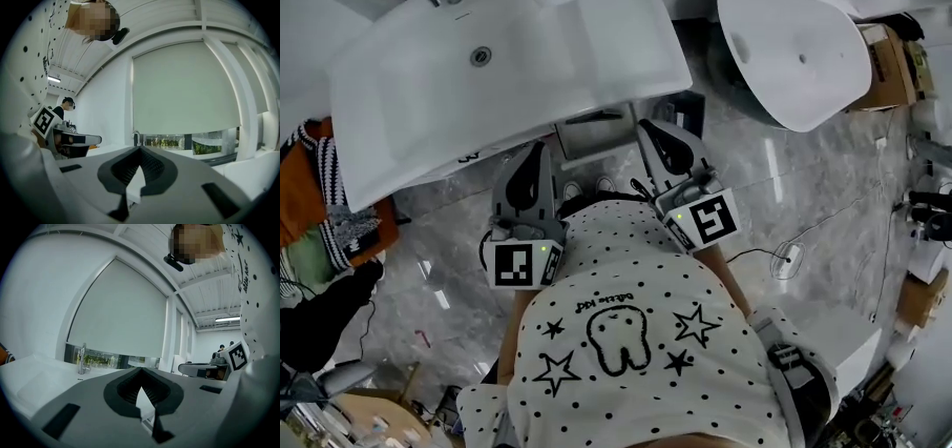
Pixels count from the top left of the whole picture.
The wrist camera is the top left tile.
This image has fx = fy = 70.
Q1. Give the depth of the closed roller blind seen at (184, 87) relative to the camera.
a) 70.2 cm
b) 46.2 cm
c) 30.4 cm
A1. a

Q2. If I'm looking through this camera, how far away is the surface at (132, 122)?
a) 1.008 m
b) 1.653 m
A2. a

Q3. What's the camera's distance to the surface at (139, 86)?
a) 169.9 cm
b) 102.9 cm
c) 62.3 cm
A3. b

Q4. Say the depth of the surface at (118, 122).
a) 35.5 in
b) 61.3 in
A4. a

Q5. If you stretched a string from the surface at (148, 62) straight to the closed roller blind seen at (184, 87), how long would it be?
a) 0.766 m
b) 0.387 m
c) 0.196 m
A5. a

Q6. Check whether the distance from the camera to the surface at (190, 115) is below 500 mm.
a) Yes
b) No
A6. b

